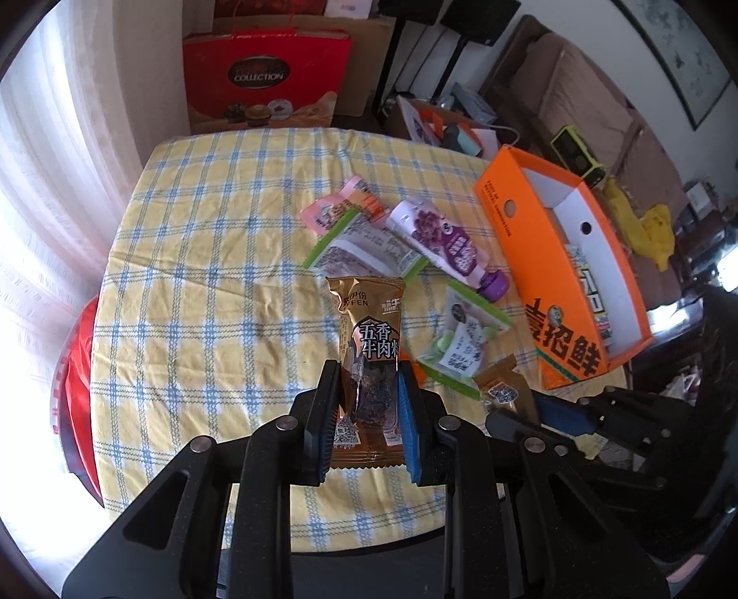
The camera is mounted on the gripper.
Q: The spot at (371, 525) and the spot at (502, 213): which of them is farther from the lens?
A: The spot at (502, 213) is farther.
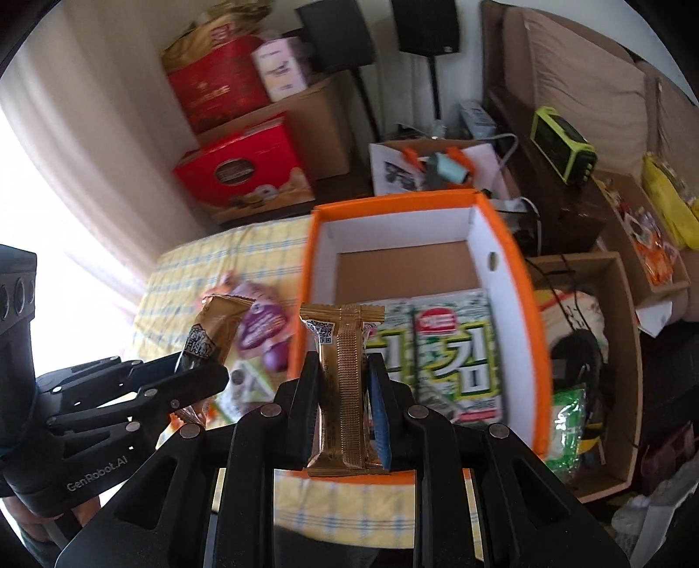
Q: The spot at (213, 365) and the spot at (460, 280): which of them is farther from the lens?
A: The spot at (460, 280) is farther.
